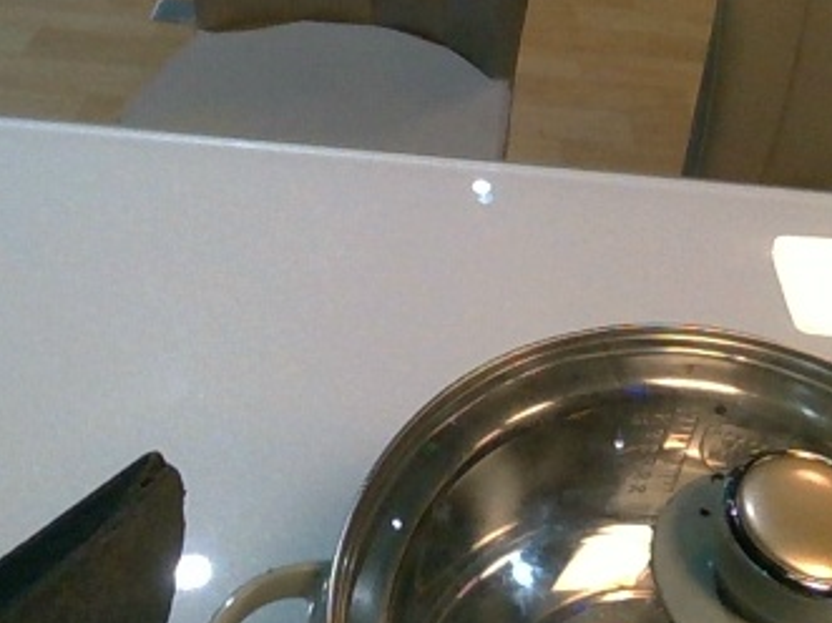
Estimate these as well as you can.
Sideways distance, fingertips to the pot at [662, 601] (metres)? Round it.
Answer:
right: 0.03 m
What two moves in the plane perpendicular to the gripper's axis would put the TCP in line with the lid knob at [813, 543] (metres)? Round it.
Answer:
right: 0.07 m, then down: 0.11 m
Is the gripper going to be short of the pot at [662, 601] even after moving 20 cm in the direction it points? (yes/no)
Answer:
no
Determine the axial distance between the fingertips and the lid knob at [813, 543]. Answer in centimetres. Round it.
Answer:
roughly 10 cm
